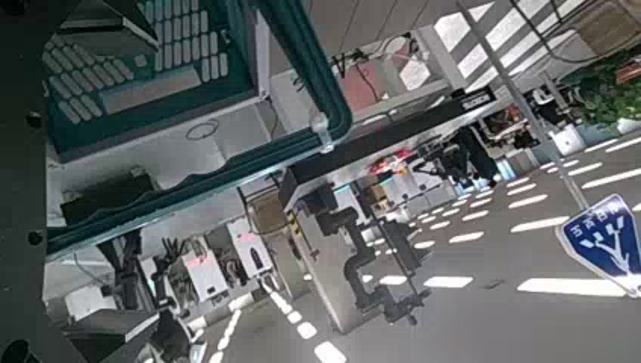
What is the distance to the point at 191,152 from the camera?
2.659m

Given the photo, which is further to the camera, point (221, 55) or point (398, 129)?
point (398, 129)

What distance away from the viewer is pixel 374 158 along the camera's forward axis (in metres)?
1.651

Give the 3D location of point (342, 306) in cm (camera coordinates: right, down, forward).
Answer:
(31.3, 192.1, 519.4)

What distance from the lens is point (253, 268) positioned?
19.563ft

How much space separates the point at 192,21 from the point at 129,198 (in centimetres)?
231.2

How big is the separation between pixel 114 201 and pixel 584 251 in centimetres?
280.8

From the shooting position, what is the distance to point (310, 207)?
1784mm

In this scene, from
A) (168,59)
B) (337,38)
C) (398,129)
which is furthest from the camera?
(398,129)

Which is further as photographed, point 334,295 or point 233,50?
point 334,295

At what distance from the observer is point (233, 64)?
0.313 metres

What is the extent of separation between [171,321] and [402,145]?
189.8cm

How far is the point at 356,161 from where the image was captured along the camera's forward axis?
1.507m

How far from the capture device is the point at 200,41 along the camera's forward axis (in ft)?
1.001

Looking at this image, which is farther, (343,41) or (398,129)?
(398,129)

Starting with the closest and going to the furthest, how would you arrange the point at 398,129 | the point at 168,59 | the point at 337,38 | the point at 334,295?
1. the point at 168,59
2. the point at 337,38
3. the point at 398,129
4. the point at 334,295

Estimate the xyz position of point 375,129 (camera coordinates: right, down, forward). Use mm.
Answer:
(253, -269, 1571)

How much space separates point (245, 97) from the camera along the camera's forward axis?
0.321 meters

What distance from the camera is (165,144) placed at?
92.52 inches

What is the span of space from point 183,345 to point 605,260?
2.497 m

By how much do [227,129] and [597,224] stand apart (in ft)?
8.057

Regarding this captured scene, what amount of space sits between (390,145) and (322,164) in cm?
34.9

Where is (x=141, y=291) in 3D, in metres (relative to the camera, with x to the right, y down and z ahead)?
(-1.237, 0.724, 2.224)
